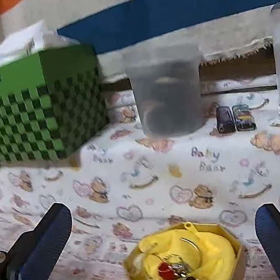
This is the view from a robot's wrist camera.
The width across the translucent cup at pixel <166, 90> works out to 8.0 cm.
